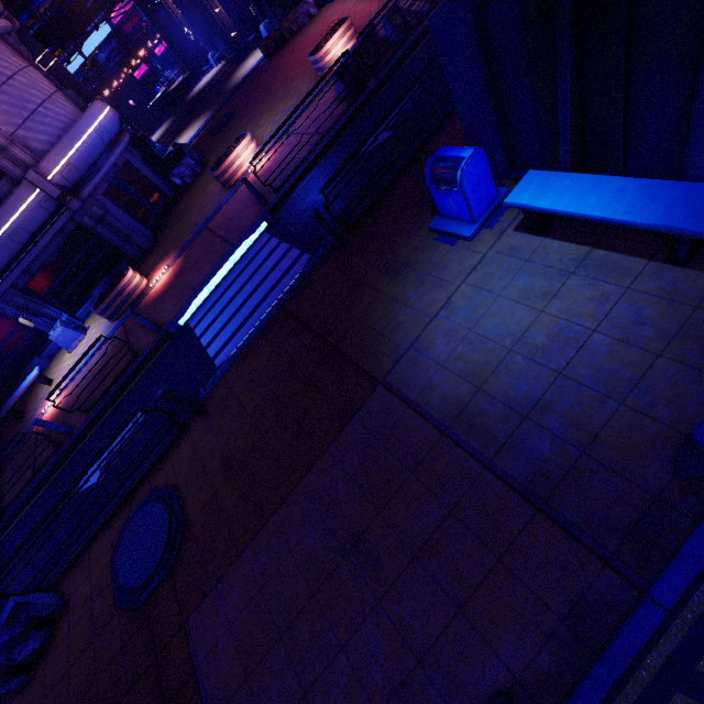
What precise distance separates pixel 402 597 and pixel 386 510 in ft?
3.20

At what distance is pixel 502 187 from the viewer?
248 inches

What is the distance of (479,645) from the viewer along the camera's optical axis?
361cm

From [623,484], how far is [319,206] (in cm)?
948

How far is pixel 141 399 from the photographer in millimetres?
10469

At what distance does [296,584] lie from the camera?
4961mm

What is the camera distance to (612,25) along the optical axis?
12.3ft

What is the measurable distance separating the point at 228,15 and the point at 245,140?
2328 centimetres

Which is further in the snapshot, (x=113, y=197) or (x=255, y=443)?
(x=113, y=197)

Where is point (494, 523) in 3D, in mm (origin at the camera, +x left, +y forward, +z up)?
(-1636, 4043, -1965)

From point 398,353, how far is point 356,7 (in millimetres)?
20842

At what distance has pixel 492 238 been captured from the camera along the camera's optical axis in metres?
6.04

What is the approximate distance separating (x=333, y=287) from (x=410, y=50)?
10.1 metres

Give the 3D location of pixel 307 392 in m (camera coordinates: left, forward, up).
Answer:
(0.84, 6.65, -0.76)

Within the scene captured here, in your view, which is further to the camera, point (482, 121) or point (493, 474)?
point (482, 121)

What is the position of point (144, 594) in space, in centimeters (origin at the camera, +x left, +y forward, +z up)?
(374, 635, -438)

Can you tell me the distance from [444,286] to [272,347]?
13.1 feet

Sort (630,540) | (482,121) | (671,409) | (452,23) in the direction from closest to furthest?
(630,540)
(671,409)
(452,23)
(482,121)

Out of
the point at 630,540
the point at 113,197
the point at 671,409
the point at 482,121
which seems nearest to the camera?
the point at 630,540

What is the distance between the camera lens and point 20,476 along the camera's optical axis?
11.2m

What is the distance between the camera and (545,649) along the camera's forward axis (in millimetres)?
3340

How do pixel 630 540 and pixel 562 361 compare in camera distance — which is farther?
pixel 562 361

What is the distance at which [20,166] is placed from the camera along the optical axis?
1330 cm
